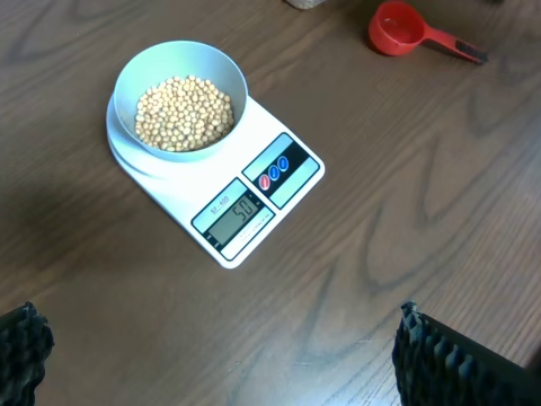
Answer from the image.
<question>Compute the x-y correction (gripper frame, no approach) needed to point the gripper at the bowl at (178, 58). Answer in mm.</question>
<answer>left: 45 mm / up: 42 mm</answer>
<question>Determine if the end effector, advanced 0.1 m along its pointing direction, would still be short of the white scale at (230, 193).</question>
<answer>yes</answer>
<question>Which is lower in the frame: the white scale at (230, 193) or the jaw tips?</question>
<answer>the jaw tips</answer>
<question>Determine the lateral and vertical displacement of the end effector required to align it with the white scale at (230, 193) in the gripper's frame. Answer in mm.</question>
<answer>right: 5 mm / down: 80 mm</answer>
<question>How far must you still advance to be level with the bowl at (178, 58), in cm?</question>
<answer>approx. 30.9 cm</answer>
